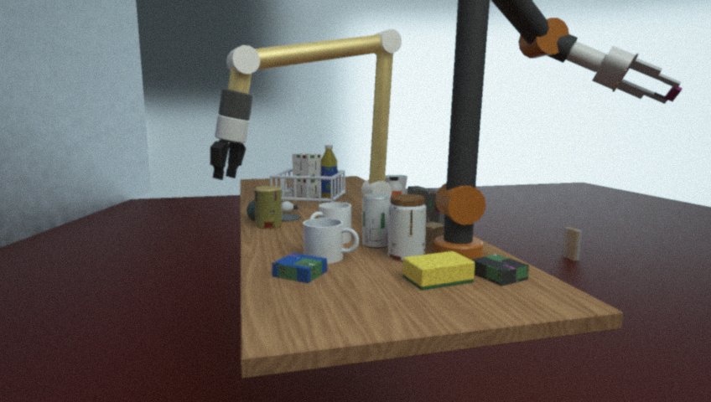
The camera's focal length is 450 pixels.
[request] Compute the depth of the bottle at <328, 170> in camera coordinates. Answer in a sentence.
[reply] It's 1.723 metres away.
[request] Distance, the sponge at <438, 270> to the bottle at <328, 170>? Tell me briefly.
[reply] Roughly 0.974 metres in a straight line.
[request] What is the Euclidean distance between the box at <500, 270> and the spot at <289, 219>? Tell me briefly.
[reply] Best guess: 0.699 metres.
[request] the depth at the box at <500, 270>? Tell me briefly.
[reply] Roughly 0.830 metres.
